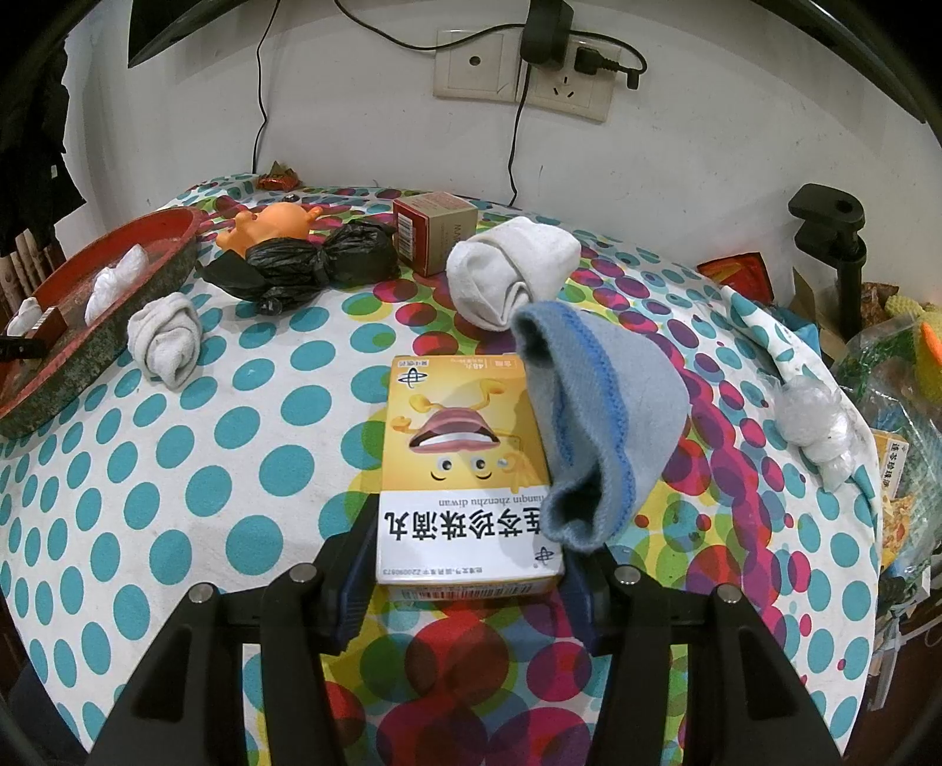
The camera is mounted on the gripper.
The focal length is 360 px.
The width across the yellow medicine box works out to 5 centimetres.
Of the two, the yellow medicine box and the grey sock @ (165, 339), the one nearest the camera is the yellow medicine box.
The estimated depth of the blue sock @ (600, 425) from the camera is 7 centimetres.
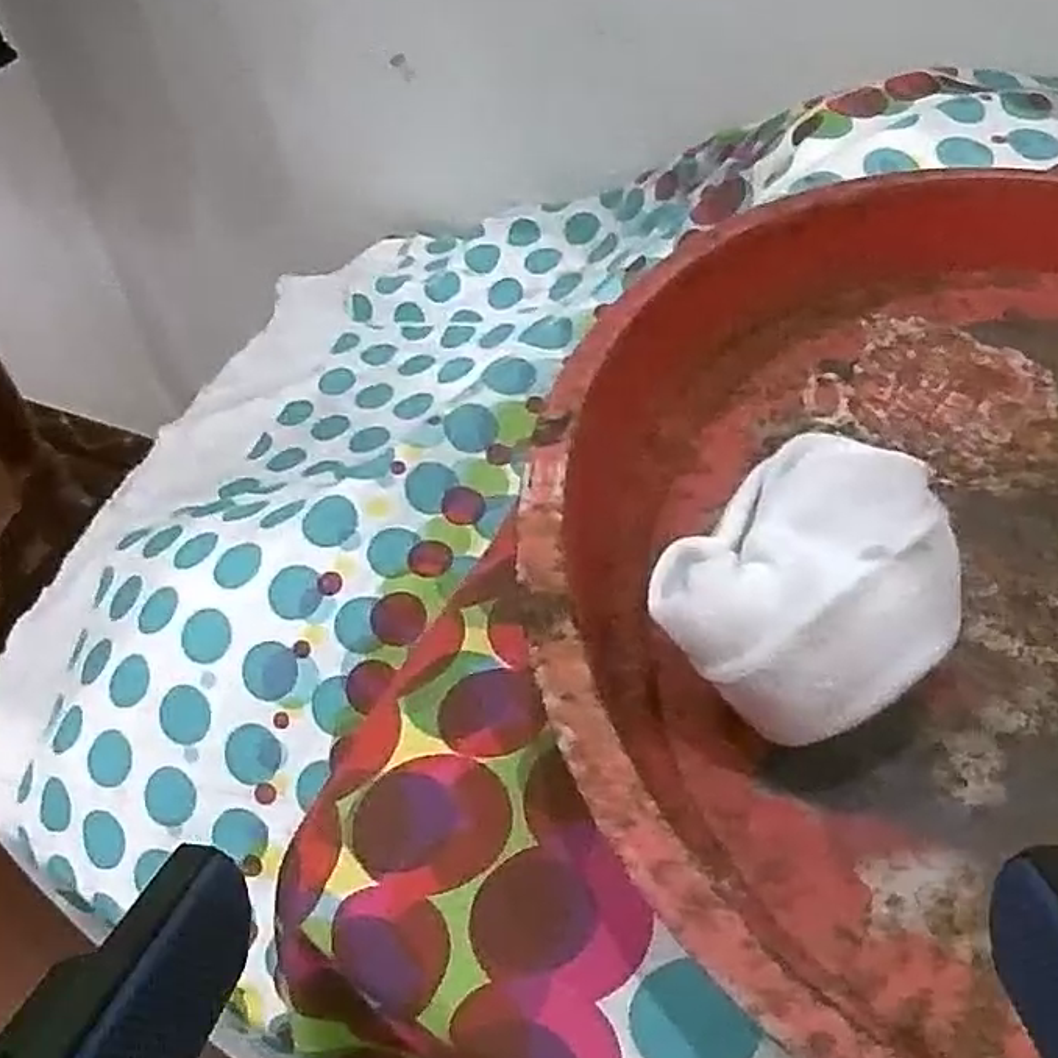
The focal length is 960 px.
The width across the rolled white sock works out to 6 centimetres.
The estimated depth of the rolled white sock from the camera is 17 centimetres.
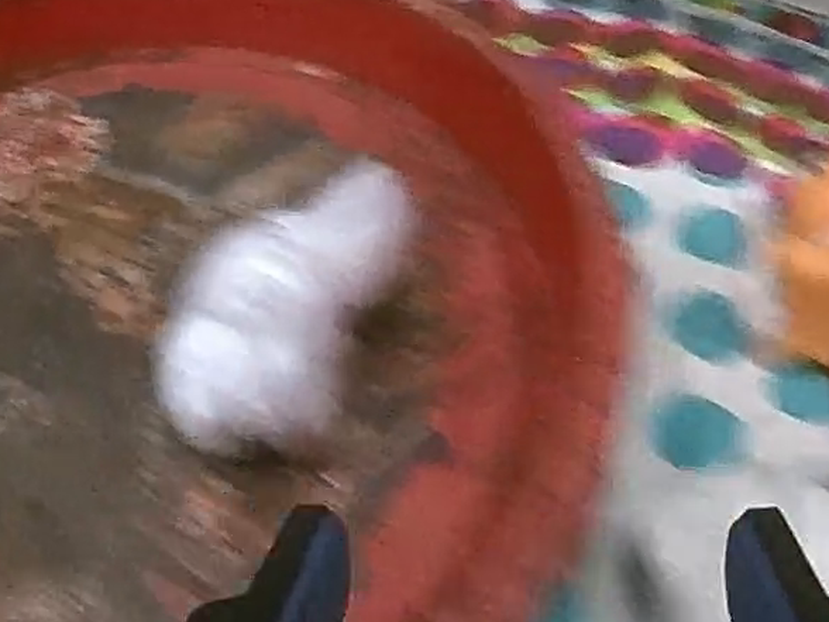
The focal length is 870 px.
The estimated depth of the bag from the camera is 19 centimetres.
